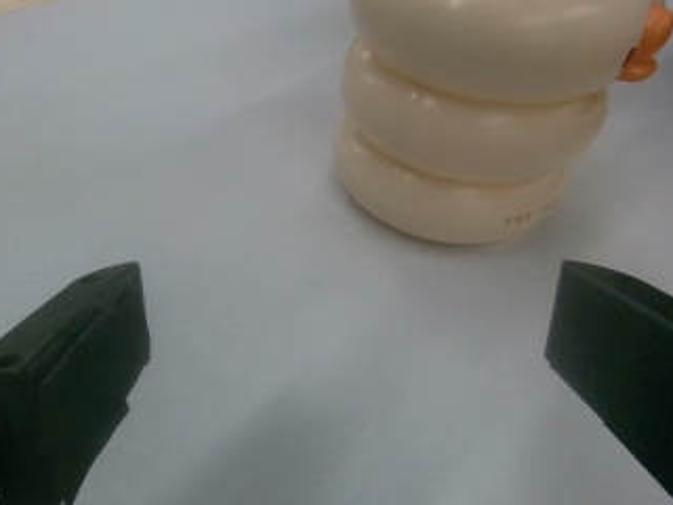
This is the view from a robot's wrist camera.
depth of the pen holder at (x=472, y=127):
15cm.
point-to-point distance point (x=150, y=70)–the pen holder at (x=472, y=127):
21cm.
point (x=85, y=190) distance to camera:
20cm.
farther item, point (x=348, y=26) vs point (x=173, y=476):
Point (x=348, y=26).
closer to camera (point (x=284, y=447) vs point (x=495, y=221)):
Point (x=284, y=447).
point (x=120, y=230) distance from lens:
19cm.
